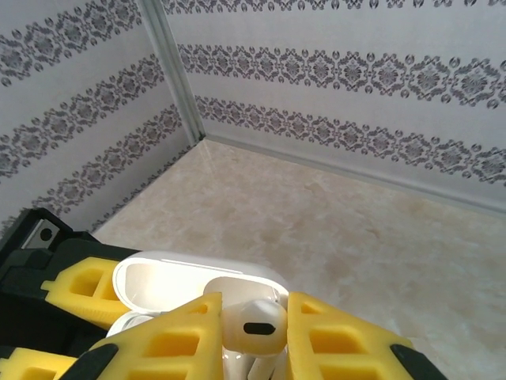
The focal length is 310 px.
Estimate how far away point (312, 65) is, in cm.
57.1
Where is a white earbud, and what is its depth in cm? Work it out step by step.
Pixel: (255, 324)
Edge pixels: (254, 300), (254, 355)
Span in the image = 355 - 300 = 55 px
True span: about 1.4 cm
Distance = focal length * true span / span in the image = 310 * 1.4 / 55 = 7.9 cm
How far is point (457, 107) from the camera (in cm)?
47.2
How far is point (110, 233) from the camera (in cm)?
65.9
